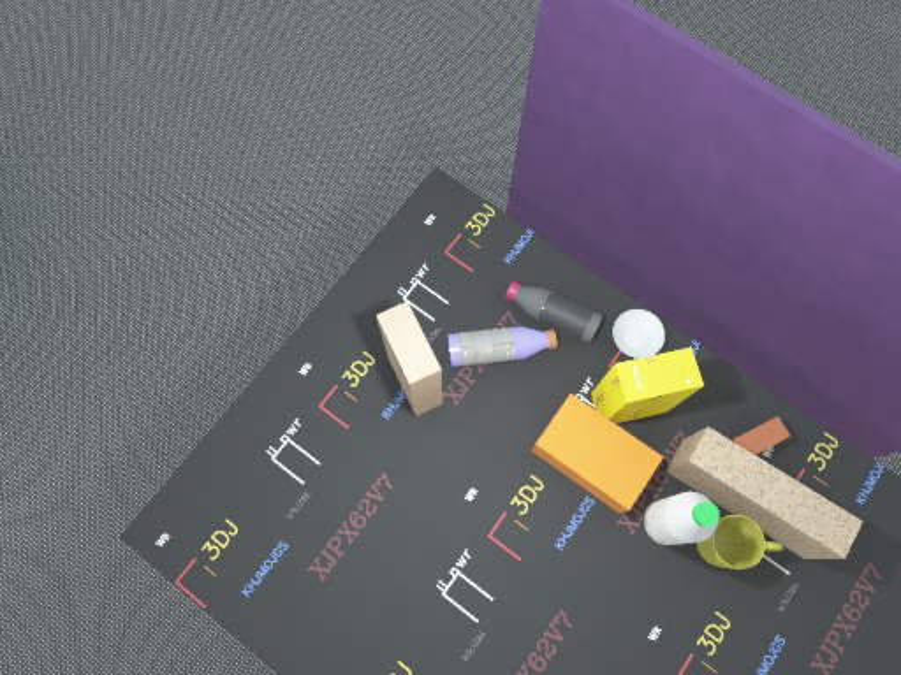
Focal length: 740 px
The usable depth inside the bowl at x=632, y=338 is 2 cm.
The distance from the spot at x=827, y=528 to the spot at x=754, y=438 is 16 cm.
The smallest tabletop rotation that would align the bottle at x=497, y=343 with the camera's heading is 83 degrees.
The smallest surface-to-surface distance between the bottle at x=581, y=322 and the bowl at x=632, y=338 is 2 cm.
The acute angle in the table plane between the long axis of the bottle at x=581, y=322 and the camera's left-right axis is 27 degrees.
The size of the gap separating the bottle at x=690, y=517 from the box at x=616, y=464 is 3 cm.
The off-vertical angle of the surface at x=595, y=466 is 90 degrees.
